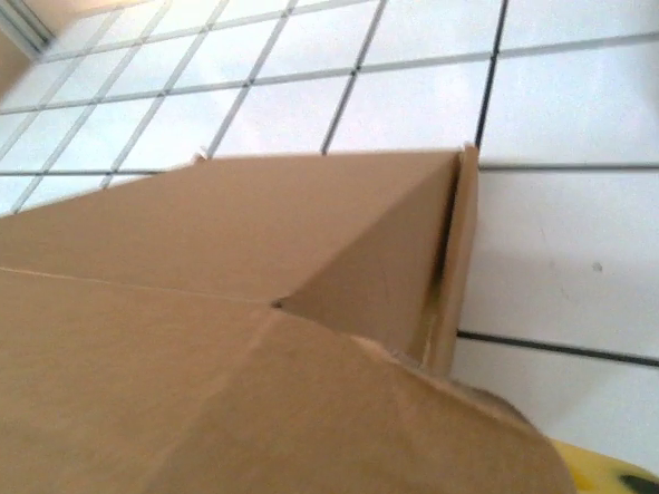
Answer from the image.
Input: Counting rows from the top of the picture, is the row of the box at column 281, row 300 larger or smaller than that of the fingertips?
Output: smaller
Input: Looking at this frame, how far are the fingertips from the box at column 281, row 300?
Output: 3.5 centimetres
